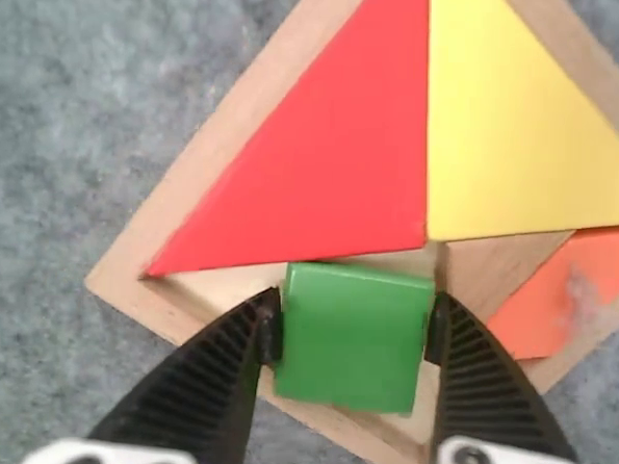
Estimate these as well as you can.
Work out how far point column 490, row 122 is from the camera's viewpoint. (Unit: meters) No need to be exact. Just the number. 0.12
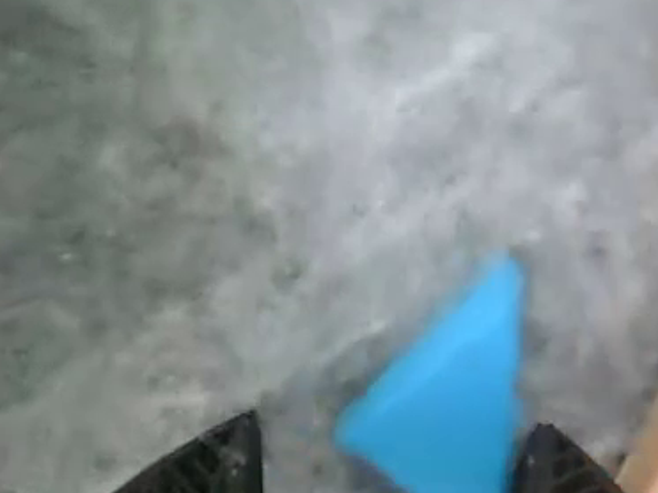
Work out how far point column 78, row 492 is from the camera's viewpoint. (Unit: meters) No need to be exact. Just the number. 0.13
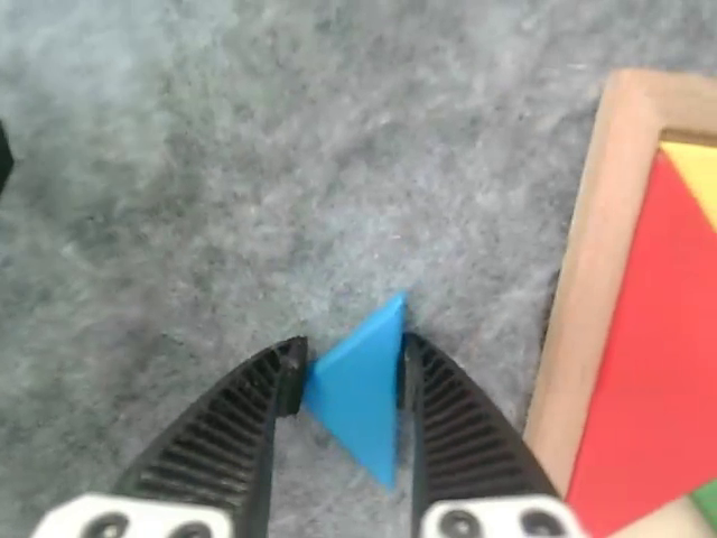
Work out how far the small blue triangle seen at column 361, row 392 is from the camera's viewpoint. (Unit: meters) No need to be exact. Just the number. 0.12
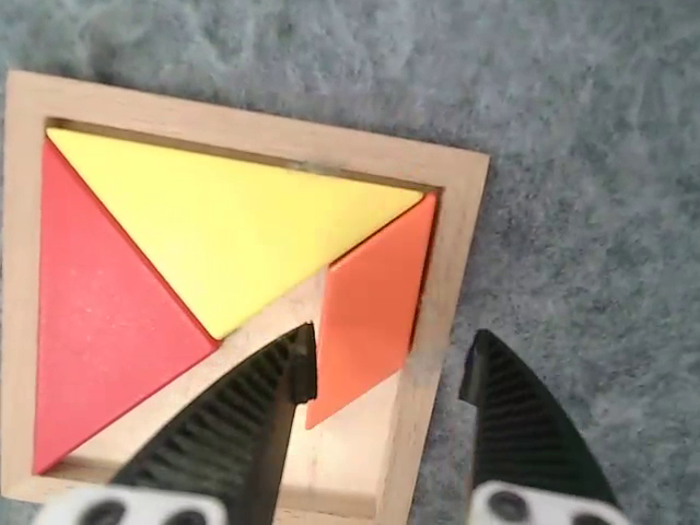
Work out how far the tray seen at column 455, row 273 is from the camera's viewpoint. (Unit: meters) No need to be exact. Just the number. 0.14
